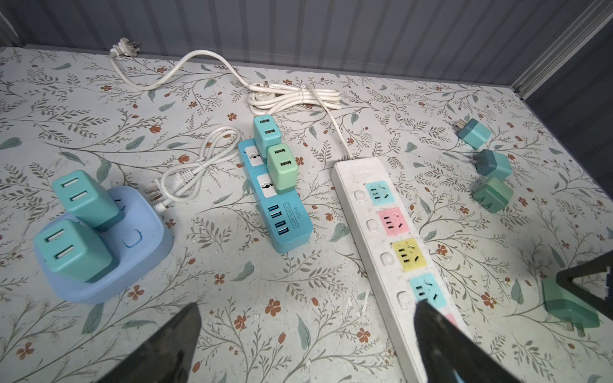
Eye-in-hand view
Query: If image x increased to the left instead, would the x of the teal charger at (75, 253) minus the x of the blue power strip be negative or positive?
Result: positive
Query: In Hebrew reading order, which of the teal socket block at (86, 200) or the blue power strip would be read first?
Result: the blue power strip
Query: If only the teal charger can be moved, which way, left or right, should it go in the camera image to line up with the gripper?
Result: right
